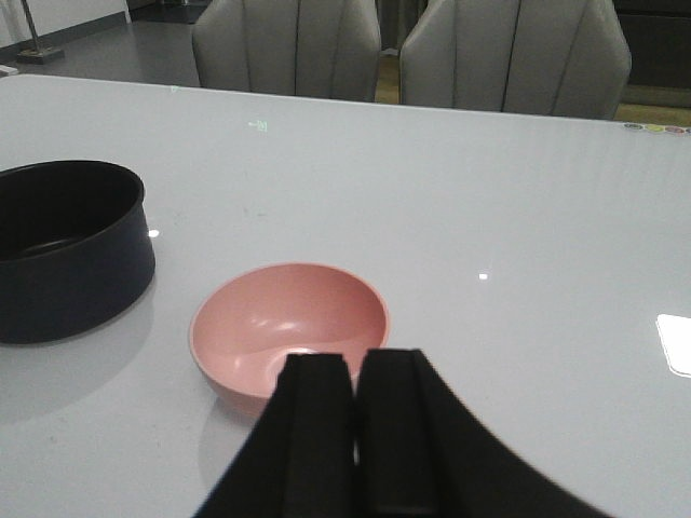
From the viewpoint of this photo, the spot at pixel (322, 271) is 41.0 centimetres away.
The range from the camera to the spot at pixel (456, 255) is 52.3 centimetres.
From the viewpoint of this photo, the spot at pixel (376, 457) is 7.8 centimetres away.
